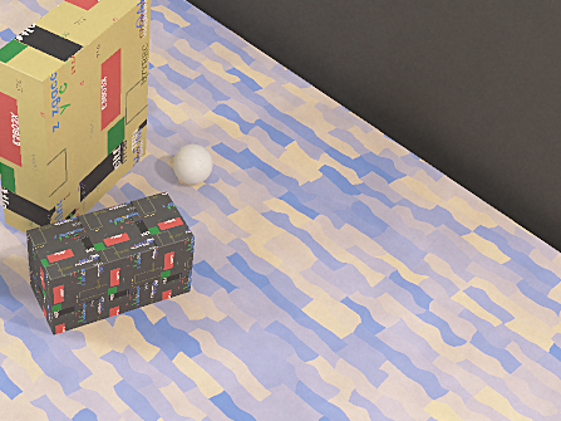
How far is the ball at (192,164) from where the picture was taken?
About 44.0 in.
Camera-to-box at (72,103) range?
About 38.4 in.
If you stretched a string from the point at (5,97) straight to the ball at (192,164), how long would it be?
About 9.2 in.
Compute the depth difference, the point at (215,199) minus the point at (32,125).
About 7.1 in.
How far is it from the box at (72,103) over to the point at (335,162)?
About 13.4 in.
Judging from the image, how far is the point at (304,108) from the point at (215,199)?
About 7.5 in.
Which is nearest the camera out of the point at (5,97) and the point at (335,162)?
The point at (5,97).
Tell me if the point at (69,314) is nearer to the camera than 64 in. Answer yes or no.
Yes.
